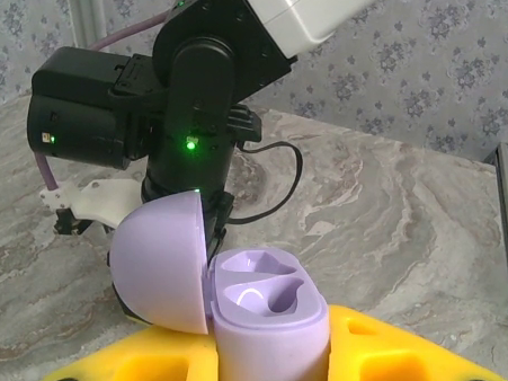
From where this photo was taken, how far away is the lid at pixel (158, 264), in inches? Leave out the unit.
2.8
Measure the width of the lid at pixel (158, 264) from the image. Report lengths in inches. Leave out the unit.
0.6
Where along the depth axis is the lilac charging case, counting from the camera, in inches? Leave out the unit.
2.7
